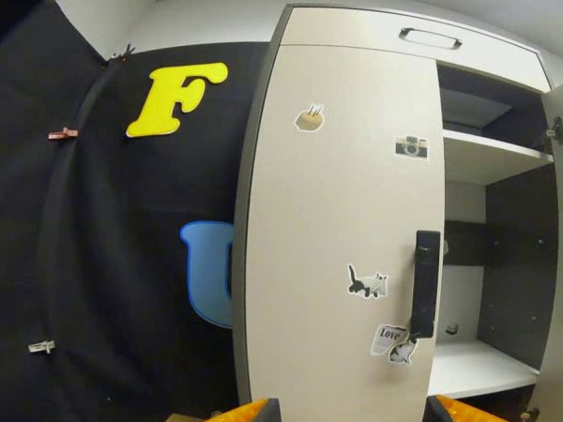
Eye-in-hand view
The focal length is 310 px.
Is pixel [498, 343] more remote from the camera than pixel [257, 194]?
A. No
B. Yes
-> B
Is pixel [150, 376] more remote from the camera than pixel [313, 237]?
A. Yes
B. No
-> A
Is pixel [449, 174] more remote from the camera than pixel [533, 183]?
A. Yes
B. No
-> A
What's the as-the-crow-flies distance from pixel [449, 174] to pixel [313, 237]?
A. 9 in
B. 17 in
C. 5 in
D. 32 in
-> B
How distant is pixel [498, 343] from pixel [150, 376]?
A. 20 in
B. 38 in
-> B
